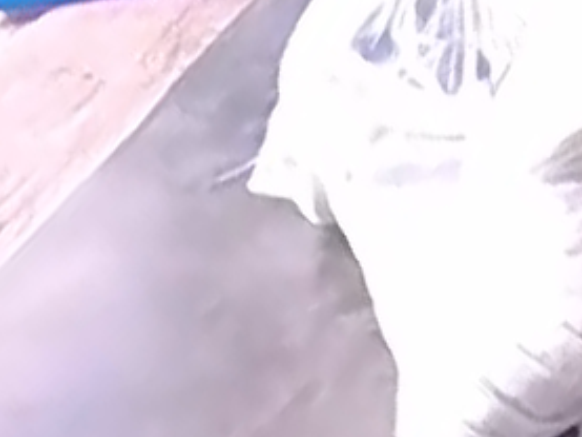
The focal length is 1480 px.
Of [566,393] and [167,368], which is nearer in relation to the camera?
[566,393]

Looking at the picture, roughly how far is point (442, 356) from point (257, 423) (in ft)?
0.665

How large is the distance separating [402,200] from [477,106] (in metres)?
0.128

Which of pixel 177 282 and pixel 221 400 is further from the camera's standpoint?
pixel 177 282

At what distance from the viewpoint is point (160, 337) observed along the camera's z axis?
153.4 centimetres

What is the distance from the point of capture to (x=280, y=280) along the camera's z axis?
161.8 cm

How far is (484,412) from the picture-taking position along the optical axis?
124.7 centimetres

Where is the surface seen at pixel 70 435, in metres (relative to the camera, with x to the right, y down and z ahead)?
(-0.202, 0.200, 1.401)

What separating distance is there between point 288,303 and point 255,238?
0.151 meters

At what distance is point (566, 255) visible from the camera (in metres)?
1.216

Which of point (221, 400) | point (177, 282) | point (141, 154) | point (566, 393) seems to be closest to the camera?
point (566, 393)

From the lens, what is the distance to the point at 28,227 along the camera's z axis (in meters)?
1.846

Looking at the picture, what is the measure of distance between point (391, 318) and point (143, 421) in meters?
0.255

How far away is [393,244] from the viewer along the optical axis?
4.438 ft

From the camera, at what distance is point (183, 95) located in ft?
7.029

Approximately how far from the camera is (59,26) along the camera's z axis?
2.350m

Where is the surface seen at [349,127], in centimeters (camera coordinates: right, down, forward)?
(5.4, -8.5, 137.4)

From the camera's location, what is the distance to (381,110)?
1349 mm

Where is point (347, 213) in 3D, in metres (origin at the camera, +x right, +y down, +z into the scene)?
(0.054, -0.005, 1.417)

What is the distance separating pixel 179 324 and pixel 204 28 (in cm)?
100.0

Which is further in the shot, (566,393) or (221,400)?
(221,400)

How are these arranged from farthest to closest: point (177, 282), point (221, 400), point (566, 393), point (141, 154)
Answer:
point (141, 154) > point (177, 282) > point (221, 400) > point (566, 393)

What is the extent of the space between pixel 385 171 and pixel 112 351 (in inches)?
14.21
